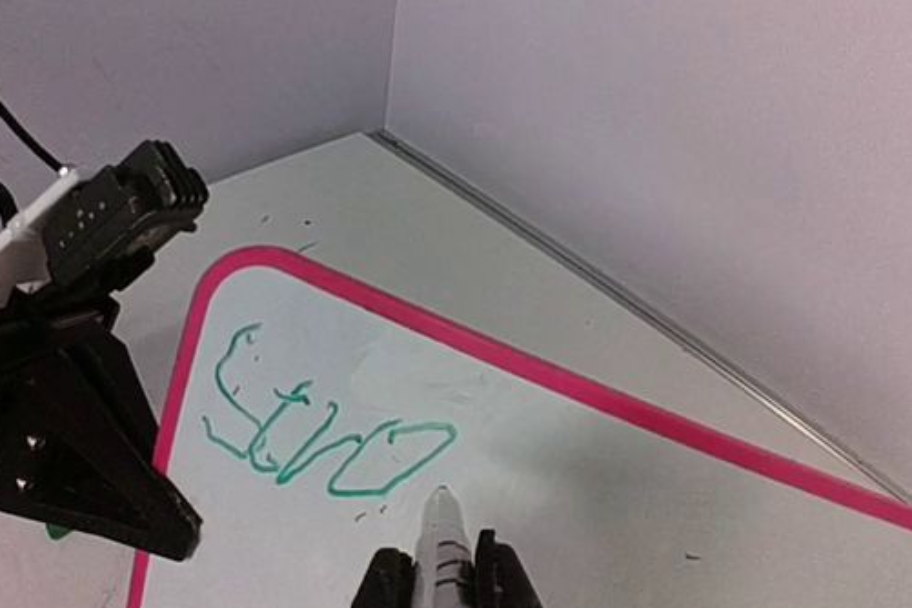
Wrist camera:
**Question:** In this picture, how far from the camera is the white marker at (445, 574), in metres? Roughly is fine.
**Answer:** 0.08 meters

